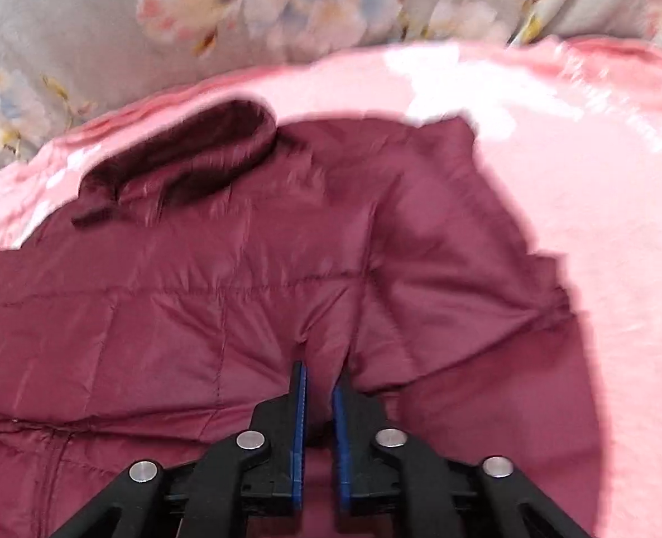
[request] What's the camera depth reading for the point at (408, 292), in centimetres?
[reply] Roughly 14.1 centimetres.
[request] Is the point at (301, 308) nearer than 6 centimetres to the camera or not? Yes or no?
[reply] No.
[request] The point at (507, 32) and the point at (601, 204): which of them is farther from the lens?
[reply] I'd go with the point at (507, 32).
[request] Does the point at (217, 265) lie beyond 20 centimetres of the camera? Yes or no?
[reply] No.
